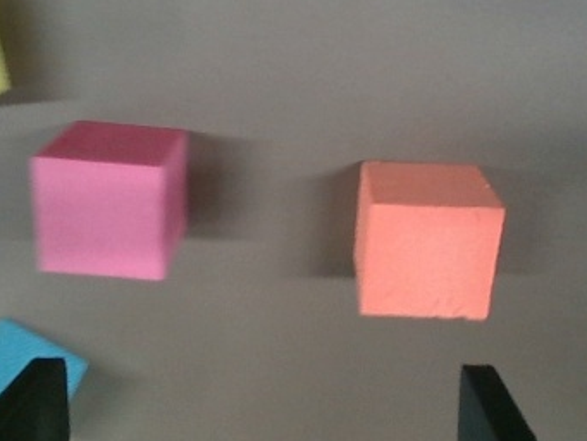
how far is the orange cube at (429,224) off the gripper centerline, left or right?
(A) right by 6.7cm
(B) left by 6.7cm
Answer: A
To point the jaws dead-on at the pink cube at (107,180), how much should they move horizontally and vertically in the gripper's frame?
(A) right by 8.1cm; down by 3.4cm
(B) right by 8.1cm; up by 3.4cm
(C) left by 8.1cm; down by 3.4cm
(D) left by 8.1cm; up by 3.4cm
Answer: D
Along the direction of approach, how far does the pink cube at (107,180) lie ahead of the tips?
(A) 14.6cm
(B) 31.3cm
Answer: A
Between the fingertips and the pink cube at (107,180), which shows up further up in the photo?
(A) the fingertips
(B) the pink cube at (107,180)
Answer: B
